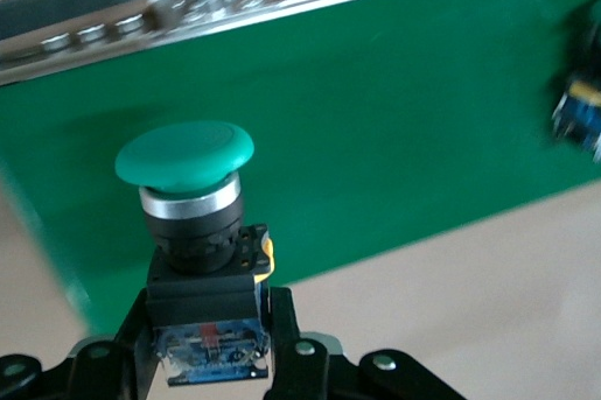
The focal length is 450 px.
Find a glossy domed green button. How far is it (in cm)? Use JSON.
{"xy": [184, 158], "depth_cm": 12.7}
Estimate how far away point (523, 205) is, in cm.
26.5
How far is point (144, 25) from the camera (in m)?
0.18
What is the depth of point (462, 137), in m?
0.23
